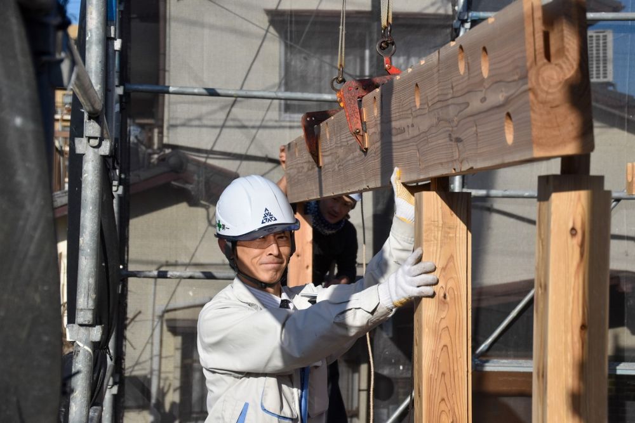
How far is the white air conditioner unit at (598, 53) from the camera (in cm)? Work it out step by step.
Edge pixels: (600, 30), (600, 82)
Real size ≈ 34.4 cm
Size in pixels = 82 - 30 = 52 px
Focal length ≈ 700 px
Depth = focal length × real size / size in pixels = 700 × 34.4 / 52 = 463.1 cm
